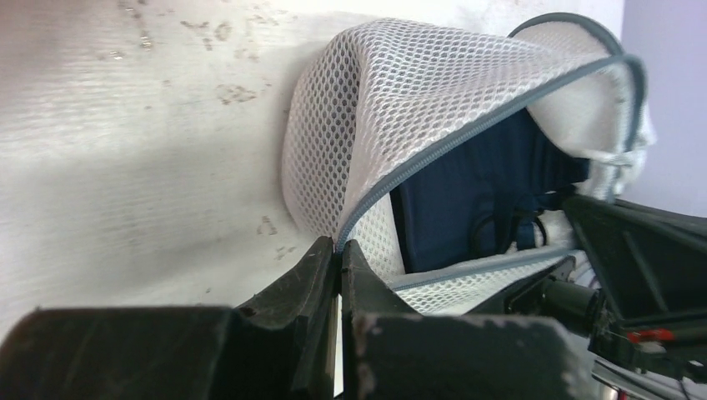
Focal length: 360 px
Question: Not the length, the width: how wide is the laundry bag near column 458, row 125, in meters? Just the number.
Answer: 0.141

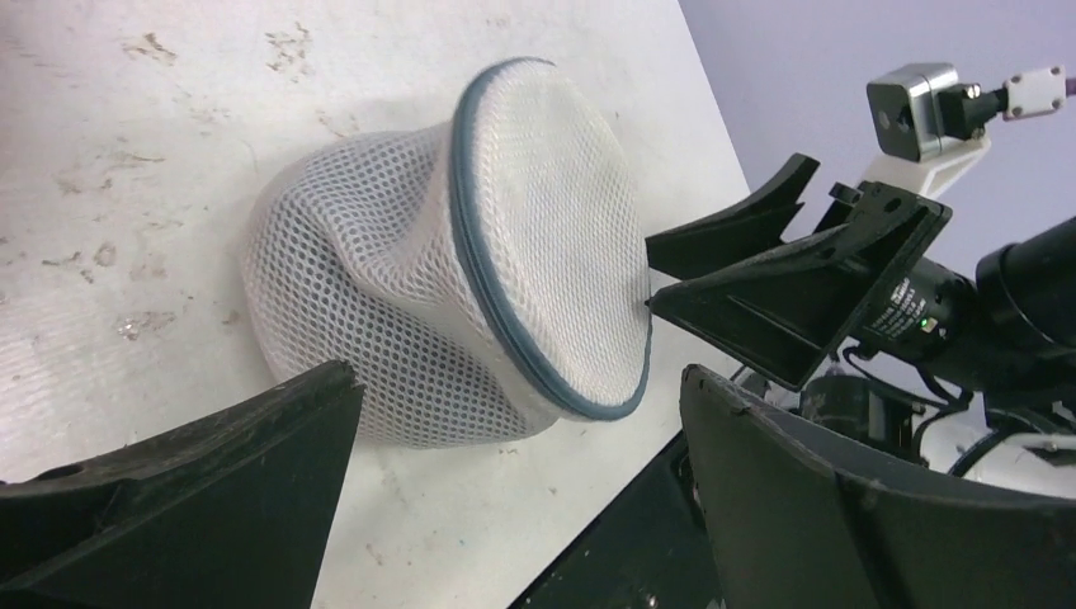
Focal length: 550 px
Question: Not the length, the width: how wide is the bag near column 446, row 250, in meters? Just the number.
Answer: 0.181

